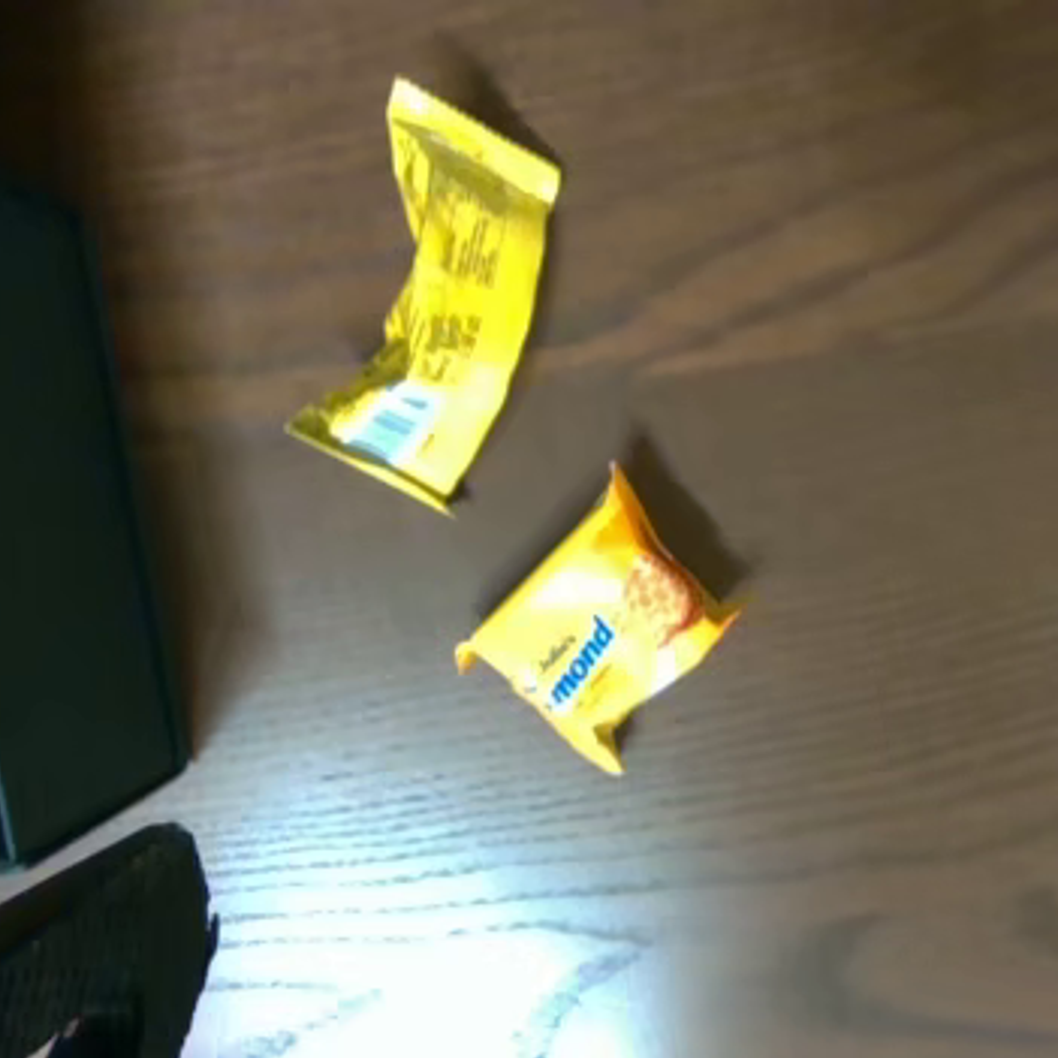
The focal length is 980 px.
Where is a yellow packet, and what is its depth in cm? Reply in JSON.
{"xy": [405, 423], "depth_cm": 27.1}
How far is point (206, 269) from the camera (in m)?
0.301
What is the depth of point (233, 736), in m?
0.311
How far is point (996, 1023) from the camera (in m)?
0.318
